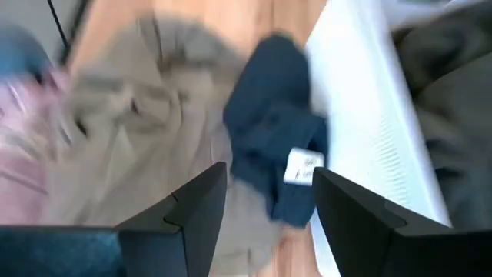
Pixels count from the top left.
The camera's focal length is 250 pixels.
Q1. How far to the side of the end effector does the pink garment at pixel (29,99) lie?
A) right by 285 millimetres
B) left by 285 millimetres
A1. B) left by 285 millimetres

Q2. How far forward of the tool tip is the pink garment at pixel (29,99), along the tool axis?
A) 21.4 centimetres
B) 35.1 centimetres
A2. A) 21.4 centimetres

